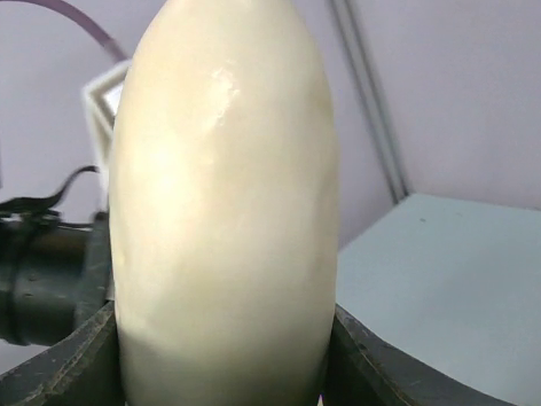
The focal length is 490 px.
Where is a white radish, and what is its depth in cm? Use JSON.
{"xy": [224, 220], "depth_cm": 10.0}
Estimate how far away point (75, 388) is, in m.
0.087
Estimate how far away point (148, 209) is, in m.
0.103
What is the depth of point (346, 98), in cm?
82.3
